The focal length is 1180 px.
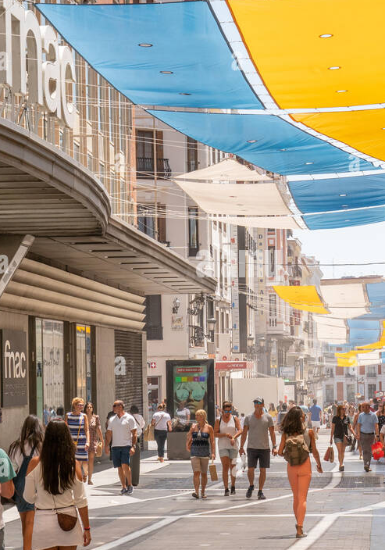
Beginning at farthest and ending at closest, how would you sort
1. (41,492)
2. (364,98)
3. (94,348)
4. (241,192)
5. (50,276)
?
(94,348)
(50,276)
(241,192)
(364,98)
(41,492)

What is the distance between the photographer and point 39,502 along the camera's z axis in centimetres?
884

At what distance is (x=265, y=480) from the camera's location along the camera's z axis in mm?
23421

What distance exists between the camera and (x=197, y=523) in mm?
16825

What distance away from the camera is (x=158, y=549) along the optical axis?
1395cm

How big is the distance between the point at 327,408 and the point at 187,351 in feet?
27.5

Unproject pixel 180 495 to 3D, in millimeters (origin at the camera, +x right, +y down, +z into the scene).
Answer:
(-221, 4162, 22125)

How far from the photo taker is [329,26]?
510 inches

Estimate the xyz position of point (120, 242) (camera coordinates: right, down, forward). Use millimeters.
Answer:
(-1511, -681, 24881)

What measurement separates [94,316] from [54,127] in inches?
308

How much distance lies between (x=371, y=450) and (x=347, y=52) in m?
15.1

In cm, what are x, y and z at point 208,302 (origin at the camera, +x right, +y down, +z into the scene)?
(92, 163, 6912)

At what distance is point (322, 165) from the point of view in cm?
1916

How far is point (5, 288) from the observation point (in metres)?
24.4

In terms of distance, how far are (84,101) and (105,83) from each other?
6.60 ft

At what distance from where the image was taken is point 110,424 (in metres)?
22.3

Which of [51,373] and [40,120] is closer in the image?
[40,120]

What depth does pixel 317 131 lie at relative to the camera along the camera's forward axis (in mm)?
17321

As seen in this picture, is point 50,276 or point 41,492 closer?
point 41,492

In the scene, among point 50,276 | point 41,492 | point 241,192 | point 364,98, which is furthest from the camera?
point 50,276

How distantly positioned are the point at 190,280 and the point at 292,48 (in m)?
21.9

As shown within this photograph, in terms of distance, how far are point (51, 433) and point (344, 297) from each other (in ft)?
131

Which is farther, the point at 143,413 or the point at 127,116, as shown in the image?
the point at 143,413
